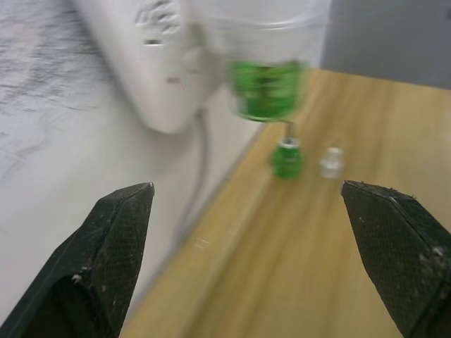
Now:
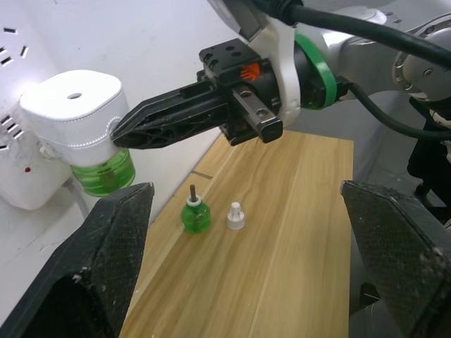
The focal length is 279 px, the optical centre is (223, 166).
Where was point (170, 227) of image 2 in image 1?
[256, 171]
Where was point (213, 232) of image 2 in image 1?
[303, 179]
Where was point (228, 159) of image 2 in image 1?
[310, 106]
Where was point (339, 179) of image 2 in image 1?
[442, 132]
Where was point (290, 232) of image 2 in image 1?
[391, 184]
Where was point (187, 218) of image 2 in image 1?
[277, 161]
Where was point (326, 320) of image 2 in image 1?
hidden
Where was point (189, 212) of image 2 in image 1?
[280, 154]
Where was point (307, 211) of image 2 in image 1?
[408, 164]
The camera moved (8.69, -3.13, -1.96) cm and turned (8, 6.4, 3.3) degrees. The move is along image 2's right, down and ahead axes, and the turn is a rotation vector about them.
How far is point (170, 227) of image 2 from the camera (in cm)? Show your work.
In image 1: (256, 171)
Lens distortion: small
Corrected for the turn = (256, 171) rotated by (-8, -6.4, -3.3) degrees = (226, 209)
Disparity in x = 226 - 170 = 56 px
Pixels from centre = 226 - 223 = 3 px
Depth = (focal length × move right - pixels from centre × move ahead) / disparity = (279 × 8.69 - 3 × (-1.96)) / 56 = (2424.51 - (-5.88)) / 56 = 2430.39 / 56 = 43.4 cm
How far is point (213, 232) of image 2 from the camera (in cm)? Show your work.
In image 1: (303, 179)
Lens distortion: small
Corrected for the turn = (303, 179) rotated by (-8, -6.4, -3.3) degrees = (273, 214)
Disparity in x = 273 - 213 = 60 px
Pixels from centre = 273 - 223 = 50 px
Depth = (focal length × move right - pixels from centre × move ahead) / disparity = (279 × 8.69 - 50 × (-1.96)) / 60 = (2424.51 - (-98)) / 60 = 2522.51 / 60 = 42.0 cm
